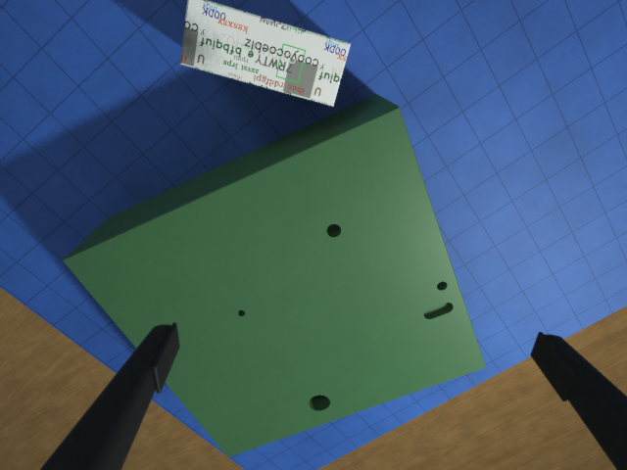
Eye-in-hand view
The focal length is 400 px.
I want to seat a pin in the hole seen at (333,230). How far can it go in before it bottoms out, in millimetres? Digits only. 7
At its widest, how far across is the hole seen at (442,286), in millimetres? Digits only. 6
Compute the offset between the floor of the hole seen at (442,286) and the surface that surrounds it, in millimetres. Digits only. 4
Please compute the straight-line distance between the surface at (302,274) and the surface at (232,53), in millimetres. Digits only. 119
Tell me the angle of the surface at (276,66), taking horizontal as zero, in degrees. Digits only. 0
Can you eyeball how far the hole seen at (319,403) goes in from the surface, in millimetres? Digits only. 10
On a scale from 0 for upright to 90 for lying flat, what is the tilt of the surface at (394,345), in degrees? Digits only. 90
